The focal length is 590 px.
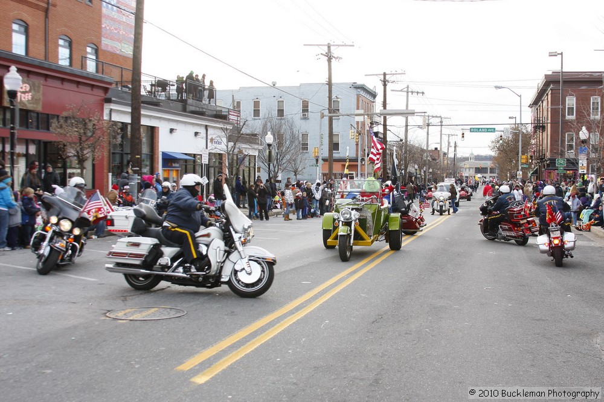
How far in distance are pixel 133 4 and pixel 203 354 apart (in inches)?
1258

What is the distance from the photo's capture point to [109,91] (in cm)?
2638

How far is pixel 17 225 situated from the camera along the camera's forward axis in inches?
518

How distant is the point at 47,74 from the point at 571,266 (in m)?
19.2

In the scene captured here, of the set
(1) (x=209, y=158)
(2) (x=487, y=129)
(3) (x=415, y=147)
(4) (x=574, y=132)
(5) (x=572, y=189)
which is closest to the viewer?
(5) (x=572, y=189)

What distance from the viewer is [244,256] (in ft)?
27.4

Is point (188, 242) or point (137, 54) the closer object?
point (188, 242)

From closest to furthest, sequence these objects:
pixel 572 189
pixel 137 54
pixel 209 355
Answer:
pixel 209 355
pixel 137 54
pixel 572 189

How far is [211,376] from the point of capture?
16.8ft

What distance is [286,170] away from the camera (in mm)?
56531

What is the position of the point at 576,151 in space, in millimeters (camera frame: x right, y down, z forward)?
(19226, -3469, 41000)

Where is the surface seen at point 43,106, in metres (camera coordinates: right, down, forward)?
(-9.79, -3.59, 22.19)

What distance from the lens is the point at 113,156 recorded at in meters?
26.1

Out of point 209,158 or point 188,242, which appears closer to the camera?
point 188,242

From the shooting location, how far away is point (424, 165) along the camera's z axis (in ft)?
256

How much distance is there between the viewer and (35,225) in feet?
46.1

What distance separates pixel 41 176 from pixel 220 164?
14.5 m

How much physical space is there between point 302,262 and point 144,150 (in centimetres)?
1771

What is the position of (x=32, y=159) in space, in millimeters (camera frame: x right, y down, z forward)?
(-10062, -1558, 21891)

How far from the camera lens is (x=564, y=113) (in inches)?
2180

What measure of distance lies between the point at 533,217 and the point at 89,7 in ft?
77.4

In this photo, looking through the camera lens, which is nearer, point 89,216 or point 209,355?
point 209,355

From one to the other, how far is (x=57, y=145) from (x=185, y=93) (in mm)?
10968
